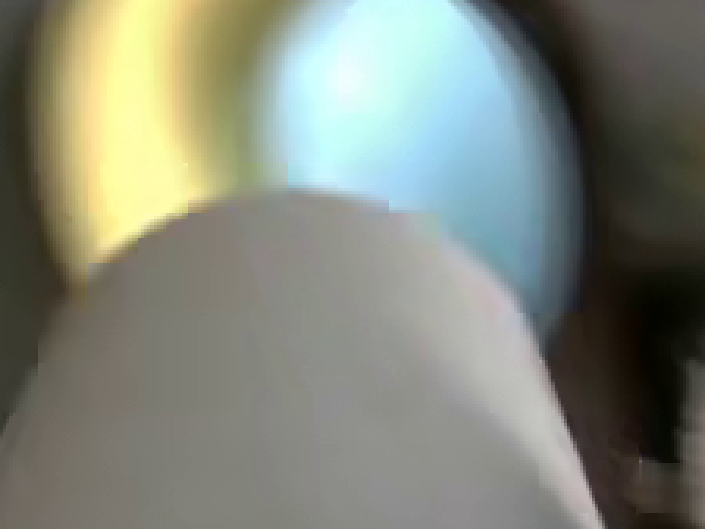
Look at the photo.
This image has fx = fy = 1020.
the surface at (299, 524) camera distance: 3.0 inches
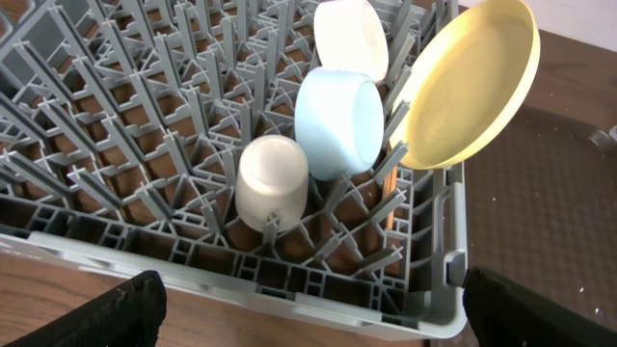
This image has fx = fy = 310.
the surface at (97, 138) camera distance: 14.1 inches
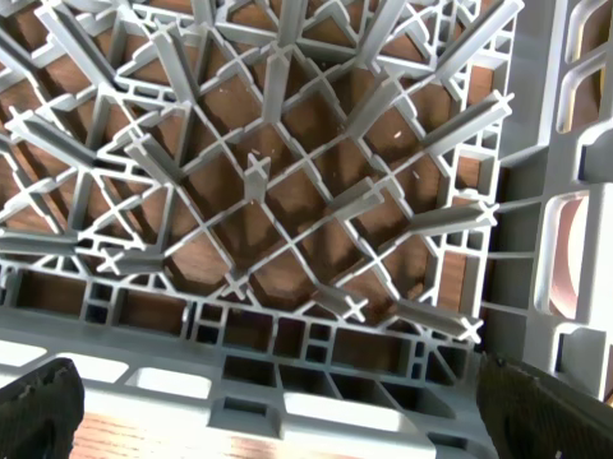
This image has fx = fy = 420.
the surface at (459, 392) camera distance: 10.2 inches
